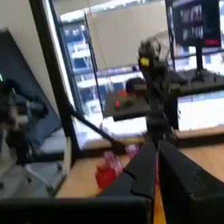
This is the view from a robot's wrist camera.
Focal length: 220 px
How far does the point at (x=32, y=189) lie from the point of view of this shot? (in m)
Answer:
About 2.307 m.
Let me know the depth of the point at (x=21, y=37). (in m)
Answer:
Looks like 3.486 m.
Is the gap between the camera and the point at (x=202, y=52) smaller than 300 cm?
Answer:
yes
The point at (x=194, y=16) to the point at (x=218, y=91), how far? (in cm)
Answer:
About 49.2 cm, straight-line.
